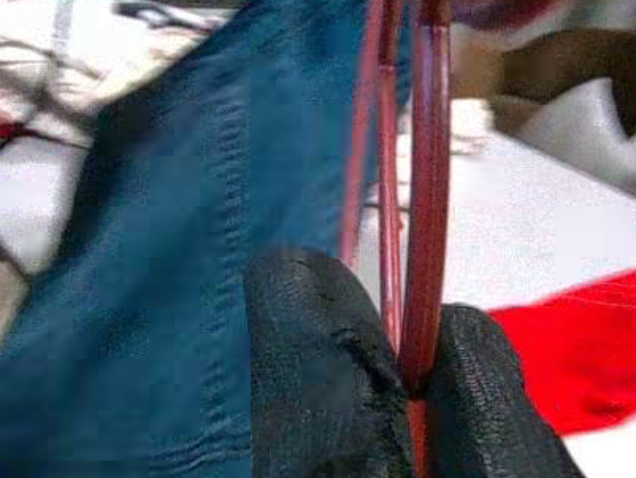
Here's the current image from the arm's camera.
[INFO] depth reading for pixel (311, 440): 6 cm
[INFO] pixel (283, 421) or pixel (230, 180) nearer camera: Pixel (283, 421)
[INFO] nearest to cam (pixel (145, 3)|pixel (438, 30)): Pixel (438, 30)
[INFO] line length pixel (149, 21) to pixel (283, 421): 69 cm
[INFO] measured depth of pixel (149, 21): 69 cm
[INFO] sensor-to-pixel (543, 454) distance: 6 cm
